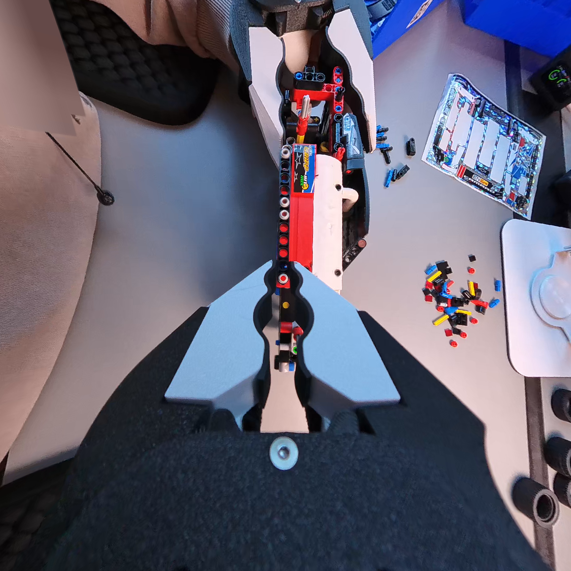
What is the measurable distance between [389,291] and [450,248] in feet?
0.382

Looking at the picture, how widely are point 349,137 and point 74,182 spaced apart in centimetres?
23.4

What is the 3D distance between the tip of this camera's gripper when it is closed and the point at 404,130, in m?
0.324

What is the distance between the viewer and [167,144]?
26.8 centimetres

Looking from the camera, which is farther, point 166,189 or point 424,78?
point 424,78

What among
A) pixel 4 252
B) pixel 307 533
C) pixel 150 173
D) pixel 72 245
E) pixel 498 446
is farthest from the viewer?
pixel 498 446

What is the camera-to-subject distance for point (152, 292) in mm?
247

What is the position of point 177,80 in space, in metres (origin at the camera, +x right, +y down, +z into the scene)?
(-0.117, -0.222, 0.259)

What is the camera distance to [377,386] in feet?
0.220

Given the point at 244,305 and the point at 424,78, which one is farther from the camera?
the point at 424,78

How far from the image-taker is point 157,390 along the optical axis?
6.5cm

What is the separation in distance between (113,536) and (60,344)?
0.255 metres

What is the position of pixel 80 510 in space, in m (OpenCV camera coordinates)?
(-0.038, 0.042, 0.045)

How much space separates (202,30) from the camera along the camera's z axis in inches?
9.44

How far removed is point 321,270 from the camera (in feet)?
0.543

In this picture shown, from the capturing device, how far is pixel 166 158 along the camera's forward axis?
0.874 feet

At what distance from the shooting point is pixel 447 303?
0.316 metres

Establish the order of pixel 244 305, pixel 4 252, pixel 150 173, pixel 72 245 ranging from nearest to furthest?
pixel 244 305, pixel 4 252, pixel 72 245, pixel 150 173

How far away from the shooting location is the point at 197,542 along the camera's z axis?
3.9 centimetres

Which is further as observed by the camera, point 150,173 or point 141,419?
point 150,173

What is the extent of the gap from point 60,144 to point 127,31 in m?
0.167

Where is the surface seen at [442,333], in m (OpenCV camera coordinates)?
(0.206, 0.062, 0.313)

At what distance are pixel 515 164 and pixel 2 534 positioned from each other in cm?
71.9

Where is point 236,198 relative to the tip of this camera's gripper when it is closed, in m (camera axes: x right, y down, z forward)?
(-0.057, -0.086, 0.125)

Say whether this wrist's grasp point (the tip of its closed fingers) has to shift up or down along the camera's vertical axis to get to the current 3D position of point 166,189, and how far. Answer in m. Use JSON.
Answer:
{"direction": "up", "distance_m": 0.090}

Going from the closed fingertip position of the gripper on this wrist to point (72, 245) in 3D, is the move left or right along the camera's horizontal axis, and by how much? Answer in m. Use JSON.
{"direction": "left", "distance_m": 0.186}

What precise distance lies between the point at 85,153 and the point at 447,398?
0.322 m
